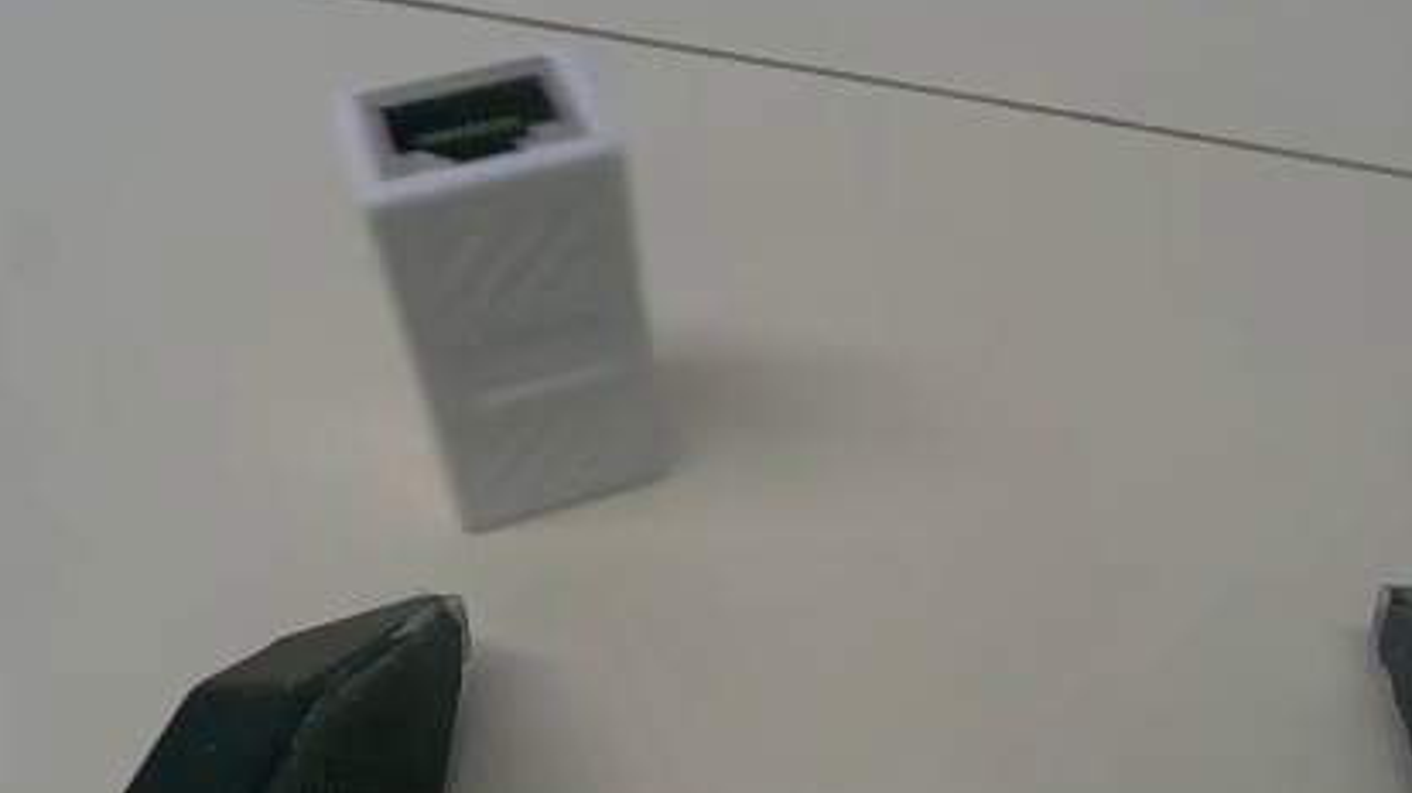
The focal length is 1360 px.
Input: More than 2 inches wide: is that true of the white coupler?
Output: no
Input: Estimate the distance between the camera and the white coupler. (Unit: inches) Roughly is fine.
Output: 4
